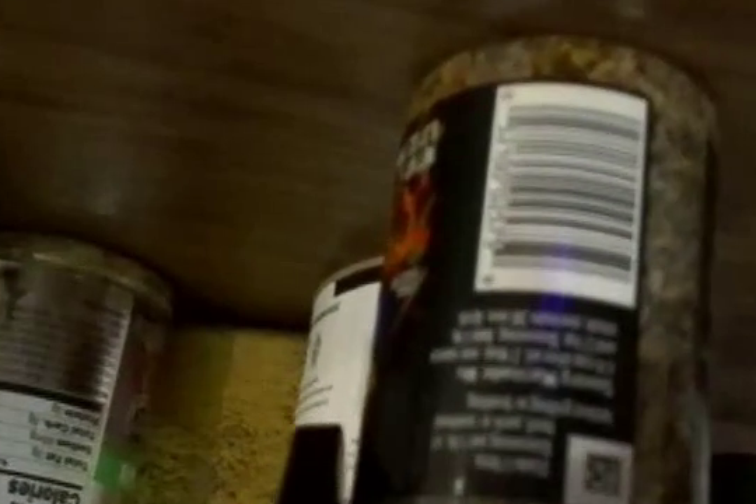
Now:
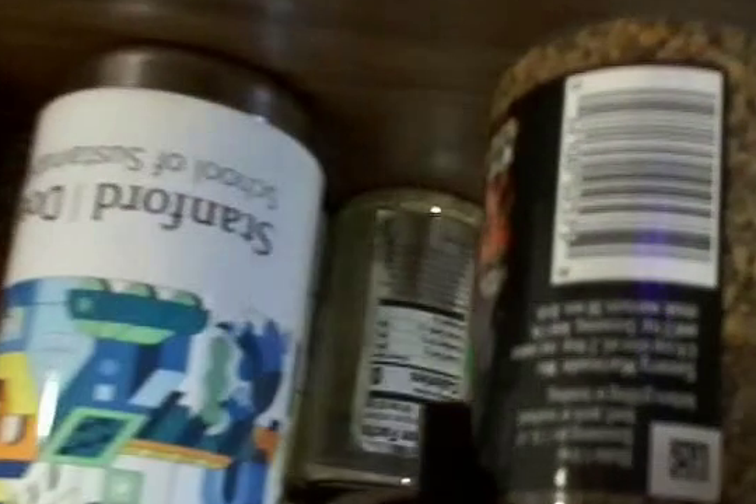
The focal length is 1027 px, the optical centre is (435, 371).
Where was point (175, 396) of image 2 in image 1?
out of view
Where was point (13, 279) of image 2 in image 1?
out of view
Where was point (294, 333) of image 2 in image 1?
out of view
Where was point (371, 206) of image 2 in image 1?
out of view
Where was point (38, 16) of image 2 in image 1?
out of view
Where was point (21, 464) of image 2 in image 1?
out of view
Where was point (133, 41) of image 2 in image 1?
out of view
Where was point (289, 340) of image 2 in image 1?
out of view
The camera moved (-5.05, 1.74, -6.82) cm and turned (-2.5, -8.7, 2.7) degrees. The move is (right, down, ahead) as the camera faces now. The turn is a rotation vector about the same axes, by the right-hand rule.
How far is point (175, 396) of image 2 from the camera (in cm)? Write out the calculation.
Same point in image 1: out of view, so can't triangulate
Depth ≈ 23.6 cm
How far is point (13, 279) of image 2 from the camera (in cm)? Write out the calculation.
Same point in image 1: out of view, so can't triangulate
Depth ≈ 25.0 cm
